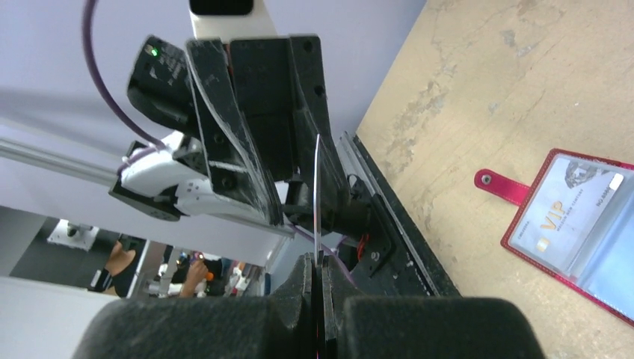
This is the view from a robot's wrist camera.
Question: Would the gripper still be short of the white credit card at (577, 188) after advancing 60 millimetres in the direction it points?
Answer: Yes.

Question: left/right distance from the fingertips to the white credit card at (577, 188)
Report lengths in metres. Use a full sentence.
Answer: Seen from the wrist camera, the white credit card at (577, 188) is offset from the fingertips by 0.213 metres to the right.

